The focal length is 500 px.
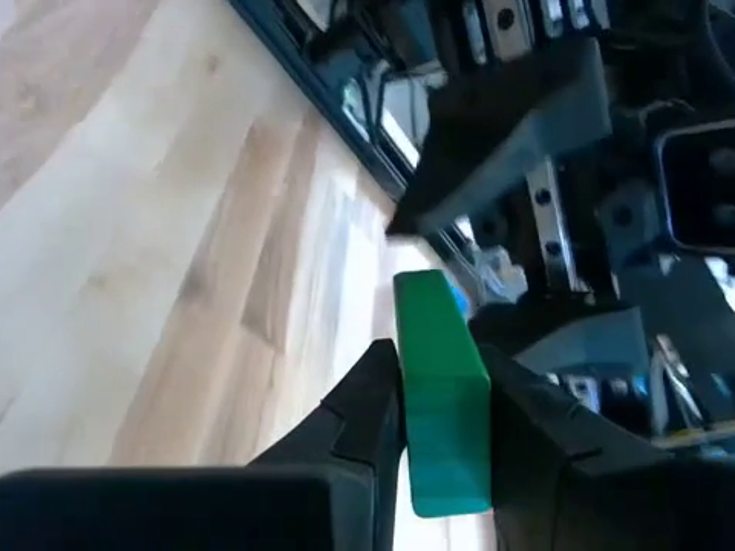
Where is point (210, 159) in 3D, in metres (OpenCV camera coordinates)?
(-0.107, -0.079, 0.345)

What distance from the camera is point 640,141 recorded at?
6.57 inches

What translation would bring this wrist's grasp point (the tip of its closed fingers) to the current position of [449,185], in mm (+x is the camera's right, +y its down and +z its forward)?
(6, -43, 23)

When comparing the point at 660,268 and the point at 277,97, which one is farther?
the point at 277,97

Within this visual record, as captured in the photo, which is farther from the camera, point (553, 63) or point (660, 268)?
point (660, 268)

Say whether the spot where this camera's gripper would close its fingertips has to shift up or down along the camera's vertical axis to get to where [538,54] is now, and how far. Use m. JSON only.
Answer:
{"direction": "up", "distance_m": 0.086}

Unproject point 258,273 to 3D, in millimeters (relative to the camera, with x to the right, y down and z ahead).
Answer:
(-74, -2, 341)

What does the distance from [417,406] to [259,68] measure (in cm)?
43.2

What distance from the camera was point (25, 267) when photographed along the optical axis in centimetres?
21.6

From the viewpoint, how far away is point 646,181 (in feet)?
0.562

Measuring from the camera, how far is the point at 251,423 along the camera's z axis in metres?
0.286

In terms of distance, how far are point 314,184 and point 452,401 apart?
0.386 metres

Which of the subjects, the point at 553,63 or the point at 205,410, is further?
the point at 205,410

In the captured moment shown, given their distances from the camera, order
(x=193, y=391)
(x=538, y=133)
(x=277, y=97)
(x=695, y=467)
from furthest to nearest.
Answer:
(x=277, y=97), (x=193, y=391), (x=538, y=133), (x=695, y=467)

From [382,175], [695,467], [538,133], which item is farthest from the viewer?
[382,175]

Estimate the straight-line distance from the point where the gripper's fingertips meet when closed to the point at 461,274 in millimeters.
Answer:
553

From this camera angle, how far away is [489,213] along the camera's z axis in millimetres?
198

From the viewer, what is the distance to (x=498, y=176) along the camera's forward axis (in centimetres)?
13.6

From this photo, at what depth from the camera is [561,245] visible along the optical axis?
0.587 feet

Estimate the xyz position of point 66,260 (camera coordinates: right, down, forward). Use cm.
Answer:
(-13.7, -0.7, 23.2)

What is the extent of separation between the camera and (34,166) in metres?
0.237

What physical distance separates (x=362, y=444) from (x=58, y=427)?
0.189 m

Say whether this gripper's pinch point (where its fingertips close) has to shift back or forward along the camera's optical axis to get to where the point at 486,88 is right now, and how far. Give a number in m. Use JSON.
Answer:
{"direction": "forward", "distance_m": 0.050}

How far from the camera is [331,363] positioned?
1.223ft

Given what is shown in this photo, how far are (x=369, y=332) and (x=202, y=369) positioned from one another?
0.187 metres

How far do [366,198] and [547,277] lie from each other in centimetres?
36.8

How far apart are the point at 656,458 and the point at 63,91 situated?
308 millimetres
